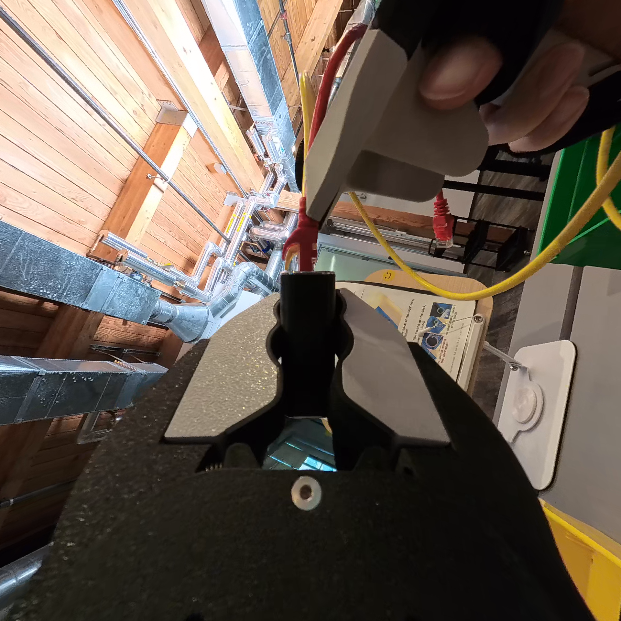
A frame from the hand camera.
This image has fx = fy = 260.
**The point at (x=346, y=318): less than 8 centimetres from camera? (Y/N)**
N

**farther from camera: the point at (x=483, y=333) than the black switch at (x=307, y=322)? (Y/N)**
Y

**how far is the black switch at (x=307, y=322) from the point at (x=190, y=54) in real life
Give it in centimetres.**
284.8 centimetres

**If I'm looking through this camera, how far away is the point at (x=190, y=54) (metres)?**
1.972 metres

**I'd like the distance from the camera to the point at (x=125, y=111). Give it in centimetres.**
218.0 centimetres

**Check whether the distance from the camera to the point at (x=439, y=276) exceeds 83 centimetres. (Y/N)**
N

